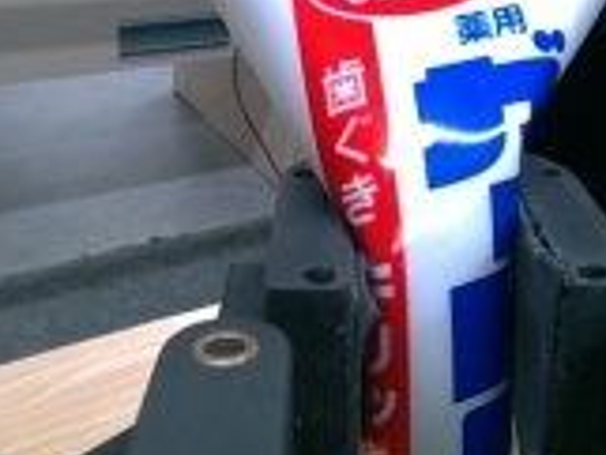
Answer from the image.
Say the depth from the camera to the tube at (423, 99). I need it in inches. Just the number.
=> 3.5
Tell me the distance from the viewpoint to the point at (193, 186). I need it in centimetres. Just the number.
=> 171.4
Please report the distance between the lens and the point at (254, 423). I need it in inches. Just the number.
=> 2.5
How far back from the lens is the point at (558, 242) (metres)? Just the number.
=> 0.083
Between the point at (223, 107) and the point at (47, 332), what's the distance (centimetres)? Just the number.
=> 74.3
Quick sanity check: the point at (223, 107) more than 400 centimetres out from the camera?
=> No
